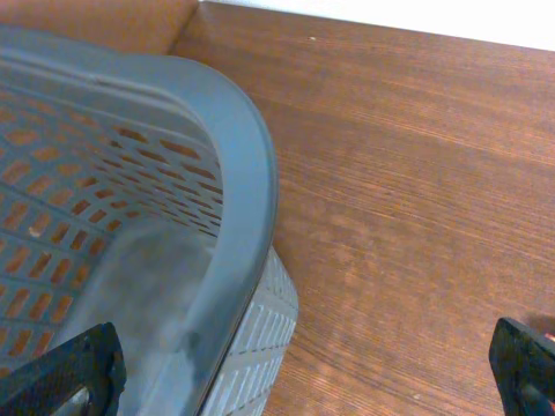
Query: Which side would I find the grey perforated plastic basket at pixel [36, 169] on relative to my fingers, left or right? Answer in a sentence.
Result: Relative to the end effector, the grey perforated plastic basket at pixel [36, 169] falls on the left.
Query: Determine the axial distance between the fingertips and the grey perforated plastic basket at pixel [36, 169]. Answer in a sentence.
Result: Depth-wise, along the approach, the grey perforated plastic basket at pixel [36, 169] lies in front of the fingers by 21.7 centimetres.
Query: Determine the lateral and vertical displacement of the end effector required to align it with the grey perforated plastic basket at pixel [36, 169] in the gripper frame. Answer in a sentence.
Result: The gripper should go 22.4 centimetres to the left and 3.3 centimetres down.
